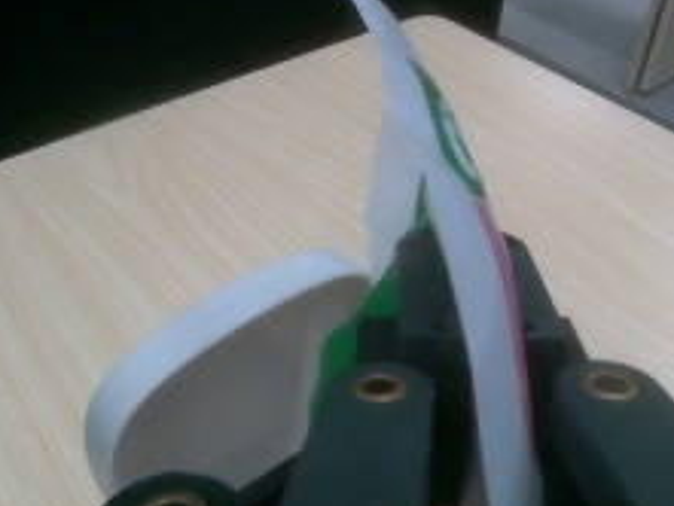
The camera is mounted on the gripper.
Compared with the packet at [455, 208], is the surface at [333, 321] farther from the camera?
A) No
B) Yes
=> B
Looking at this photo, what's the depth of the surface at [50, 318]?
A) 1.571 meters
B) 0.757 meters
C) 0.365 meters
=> C
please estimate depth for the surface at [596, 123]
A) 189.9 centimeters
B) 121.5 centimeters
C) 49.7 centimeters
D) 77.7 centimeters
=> C
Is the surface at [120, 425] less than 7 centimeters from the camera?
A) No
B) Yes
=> A
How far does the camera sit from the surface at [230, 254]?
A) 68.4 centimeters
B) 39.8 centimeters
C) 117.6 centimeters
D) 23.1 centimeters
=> B
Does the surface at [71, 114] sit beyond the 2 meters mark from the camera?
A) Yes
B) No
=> B
